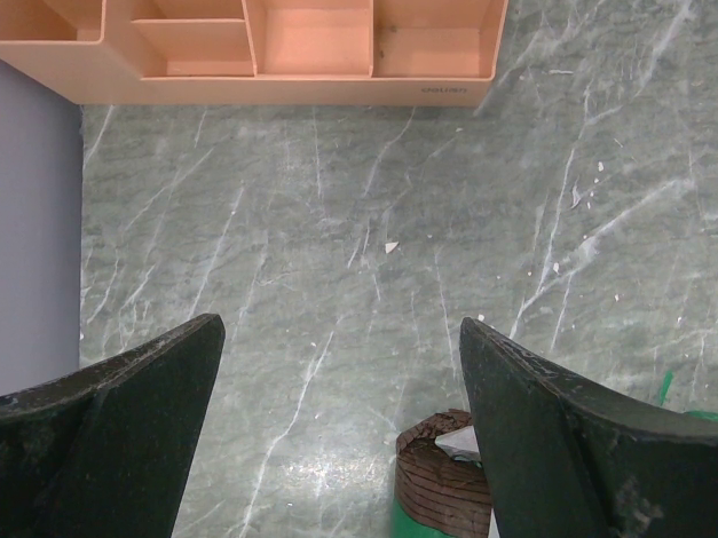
Prompt: From the camera's point of view, is pixel (x=208, y=24) or the grey-green marbled tabletop @ (x=278, y=213) farther away?
Response: The grey-green marbled tabletop @ (x=278, y=213)

Prompt: How distant is pixel (x=143, y=85) from the grey-green marbled tabletop @ (x=278, y=213) in centimeters?
Response: 13.2 centimeters

Prompt: Compute the depth of the bench @ (x=336, y=282) in camera coordinates. Report lengths in centimeters.
Response: 33.9 centimeters

Prompt: How far off is the lilac wall @ (x=32, y=213) from whoever took this picture in centimeters?
Response: 32.6 centimeters

Prompt: So how far away from us is pixel (x=143, y=85) in this picture in centimeters?
Response: 32.2 centimeters

Prompt: What's the distance to the orange file organizer @ (x=318, y=47) from the camera position in centimeters?
Response: 32.5 centimeters

Prompt: Give the depth of pixel (x=270, y=119) relative to the camera. Report lengths in centimeters.
Response: 34.9 centimeters

Prompt: how far the orange file organizer @ (x=318, y=47) from the bench @ (x=336, y=282)
Report lengths in centimeters.
Response: 17.2 centimeters

